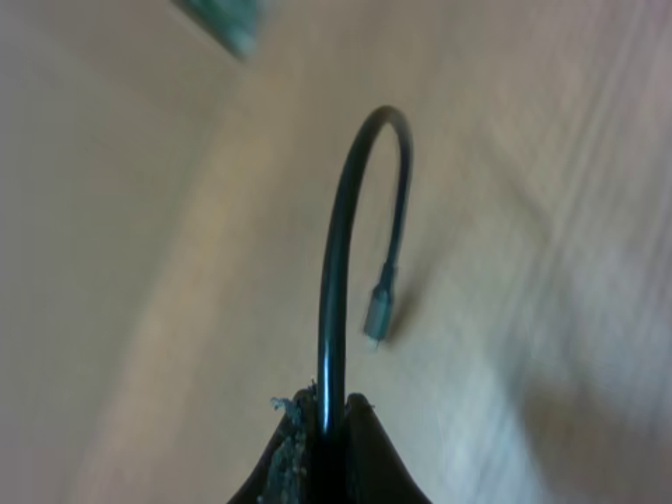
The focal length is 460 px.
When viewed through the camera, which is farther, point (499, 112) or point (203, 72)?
point (203, 72)

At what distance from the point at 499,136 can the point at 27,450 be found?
1.132 ft

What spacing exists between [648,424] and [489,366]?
2.32 inches

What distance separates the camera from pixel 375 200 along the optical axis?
0.811 ft

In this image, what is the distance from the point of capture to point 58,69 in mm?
260

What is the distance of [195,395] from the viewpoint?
0.929ft

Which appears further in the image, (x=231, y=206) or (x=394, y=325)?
(x=231, y=206)

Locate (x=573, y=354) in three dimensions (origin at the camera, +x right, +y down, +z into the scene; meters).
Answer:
(0.094, 0.041, 0.178)

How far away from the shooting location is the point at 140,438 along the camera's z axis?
0.983 ft

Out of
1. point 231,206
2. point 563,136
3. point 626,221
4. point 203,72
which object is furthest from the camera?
point 203,72

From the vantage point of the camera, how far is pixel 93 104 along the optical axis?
10.98 inches

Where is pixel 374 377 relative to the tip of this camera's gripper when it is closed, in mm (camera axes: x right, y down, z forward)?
(18, 27, 126)

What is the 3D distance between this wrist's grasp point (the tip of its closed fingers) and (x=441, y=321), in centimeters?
12.5

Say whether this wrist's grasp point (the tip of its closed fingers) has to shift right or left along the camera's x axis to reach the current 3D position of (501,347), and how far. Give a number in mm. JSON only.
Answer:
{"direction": "right", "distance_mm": 70}

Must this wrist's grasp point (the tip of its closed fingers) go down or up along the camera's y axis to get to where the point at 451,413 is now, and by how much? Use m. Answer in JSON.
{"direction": "down", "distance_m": 0.036}

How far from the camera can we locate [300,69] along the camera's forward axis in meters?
0.306

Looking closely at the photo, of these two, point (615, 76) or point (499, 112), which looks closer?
point (615, 76)

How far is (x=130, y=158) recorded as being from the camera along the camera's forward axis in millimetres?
306

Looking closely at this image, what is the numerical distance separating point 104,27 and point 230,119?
9.5 centimetres

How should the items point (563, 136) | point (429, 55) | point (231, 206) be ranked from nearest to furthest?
point (563, 136) < point (429, 55) < point (231, 206)

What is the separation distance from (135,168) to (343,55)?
159 mm

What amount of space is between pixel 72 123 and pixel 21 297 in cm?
10.9

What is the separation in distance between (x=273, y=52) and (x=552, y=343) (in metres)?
0.266

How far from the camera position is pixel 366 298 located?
0.771ft

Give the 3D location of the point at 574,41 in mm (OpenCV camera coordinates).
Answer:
(112, -99, 209)

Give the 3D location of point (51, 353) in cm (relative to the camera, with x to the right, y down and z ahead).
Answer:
(-18.4, 6.6, 29.4)

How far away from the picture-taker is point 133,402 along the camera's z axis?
0.312 m
